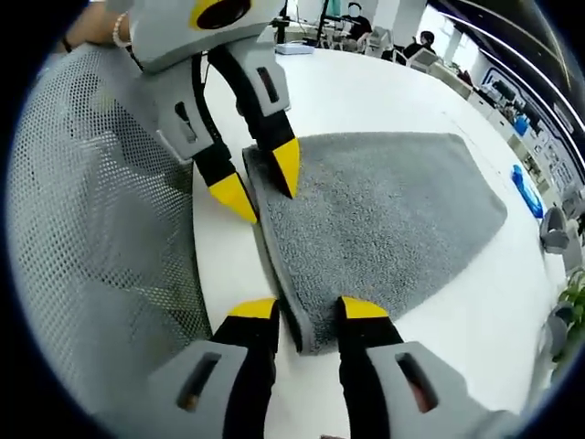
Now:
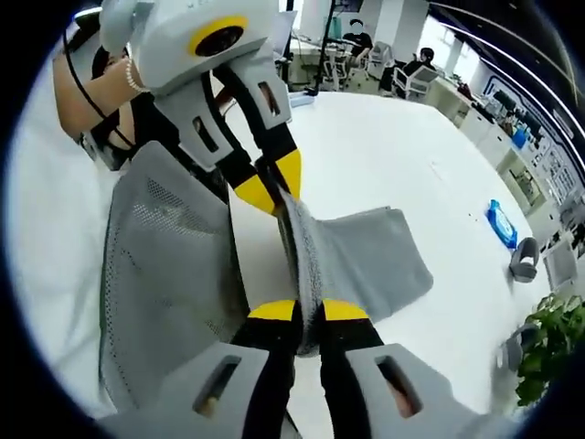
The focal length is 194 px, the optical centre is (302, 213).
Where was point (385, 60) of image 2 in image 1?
[383, 45]
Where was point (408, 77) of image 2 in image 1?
[407, 59]
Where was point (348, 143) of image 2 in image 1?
[357, 82]
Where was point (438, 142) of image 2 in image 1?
[451, 104]
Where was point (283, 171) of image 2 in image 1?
moved
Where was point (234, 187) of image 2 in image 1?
moved
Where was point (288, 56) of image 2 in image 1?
[284, 17]
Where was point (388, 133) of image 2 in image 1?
[399, 84]
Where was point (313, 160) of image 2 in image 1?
[315, 89]
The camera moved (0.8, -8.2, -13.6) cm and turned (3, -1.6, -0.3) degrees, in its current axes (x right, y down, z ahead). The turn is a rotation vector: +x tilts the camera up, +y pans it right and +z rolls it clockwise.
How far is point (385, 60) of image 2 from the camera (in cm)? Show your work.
Same point in image 1: (383, 45)
Lens distortion: too large to triangulate
Depth ≈ 263.8 cm
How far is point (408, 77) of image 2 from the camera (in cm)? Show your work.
Same point in image 1: (407, 59)
Lens distortion: too large to triangulate
Depth ≈ 189.8 cm
